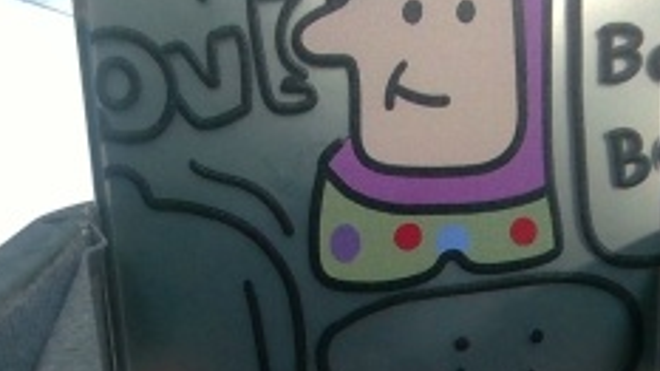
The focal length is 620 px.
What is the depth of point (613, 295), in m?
0.08
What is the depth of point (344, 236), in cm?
7.7
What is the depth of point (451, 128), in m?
0.08
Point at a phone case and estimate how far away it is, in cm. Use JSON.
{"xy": [380, 111], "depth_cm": 7.5}
